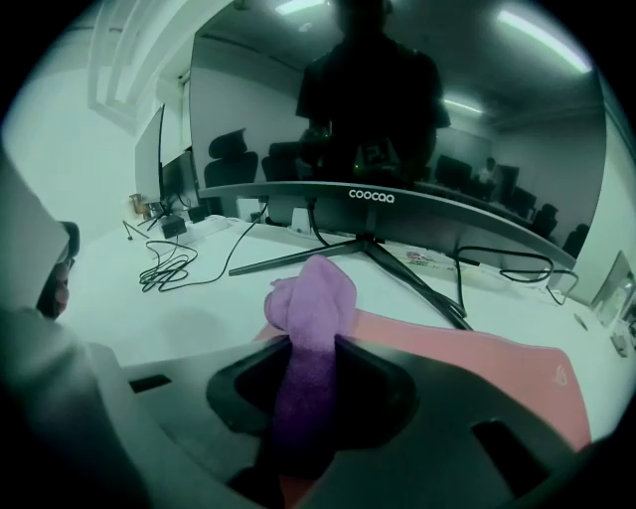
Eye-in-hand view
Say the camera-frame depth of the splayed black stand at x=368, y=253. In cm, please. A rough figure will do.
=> approximately 23 cm
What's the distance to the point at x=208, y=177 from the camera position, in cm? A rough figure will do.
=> approximately 20 cm
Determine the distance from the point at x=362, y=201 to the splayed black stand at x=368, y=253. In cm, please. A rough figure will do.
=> approximately 11 cm
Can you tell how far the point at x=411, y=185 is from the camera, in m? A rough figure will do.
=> approximately 0.11 m
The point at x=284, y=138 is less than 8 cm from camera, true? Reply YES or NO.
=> NO
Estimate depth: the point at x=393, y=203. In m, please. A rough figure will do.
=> approximately 0.13 m
